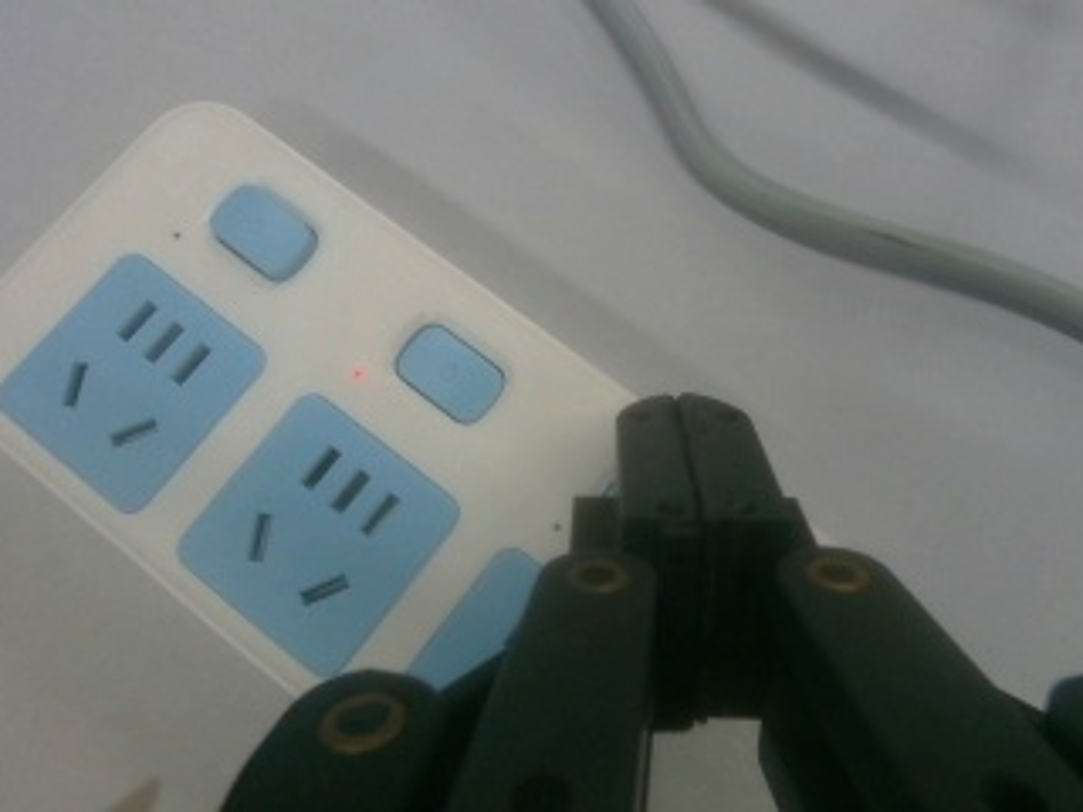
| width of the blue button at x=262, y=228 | 1.2 cm |
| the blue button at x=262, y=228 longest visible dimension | 1.8 cm |
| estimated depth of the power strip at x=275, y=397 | 12.2 cm |
